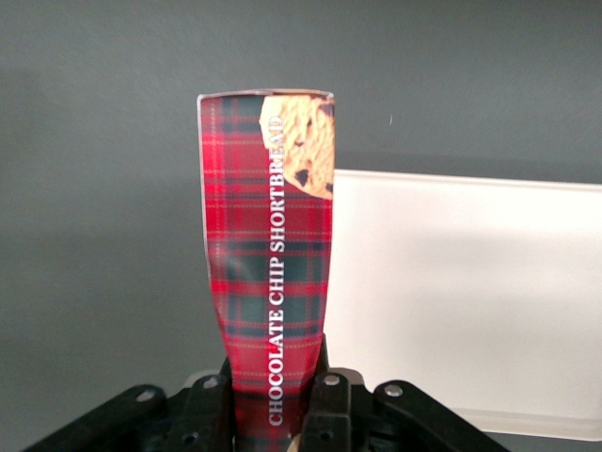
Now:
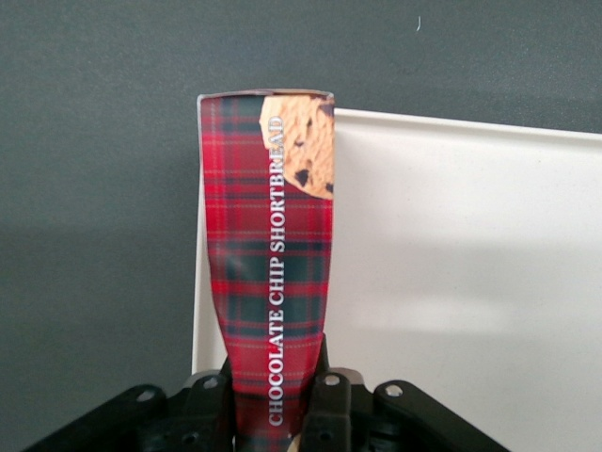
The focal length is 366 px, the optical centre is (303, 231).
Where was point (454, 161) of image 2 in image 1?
[411, 199]
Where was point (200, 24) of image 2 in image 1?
hidden
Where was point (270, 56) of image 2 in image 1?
hidden
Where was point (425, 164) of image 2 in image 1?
[394, 201]
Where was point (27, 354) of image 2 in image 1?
[174, 312]
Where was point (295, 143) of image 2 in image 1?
moved
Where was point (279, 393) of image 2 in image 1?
moved
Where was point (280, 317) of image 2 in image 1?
moved
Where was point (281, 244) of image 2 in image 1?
moved
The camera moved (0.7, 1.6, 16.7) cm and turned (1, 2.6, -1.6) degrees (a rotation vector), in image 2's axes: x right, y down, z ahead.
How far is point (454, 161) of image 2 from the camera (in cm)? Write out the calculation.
Match in image 1: (411, 199)
Lens distortion: small
Corrected for the turn = (411, 199) rotated by (-1, -2.6, 1.6) degrees = (394, 209)
Disparity in x = 394 - 454 = -60 px
Pixels from centre = 394 - 303 = 91 px
Depth = (focal length · move right - pixels from centre · move ahead) / disparity = (366 · 0.7 - 91 · 16.7) / (-60) = (256.2 - 1519.7) / (-60) = -1263.5 / (-60) = 21.1 cm
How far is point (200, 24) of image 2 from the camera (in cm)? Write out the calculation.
Match in image 1: hidden, so can't triangulate
Depth by eye ≈ 19.0 cm
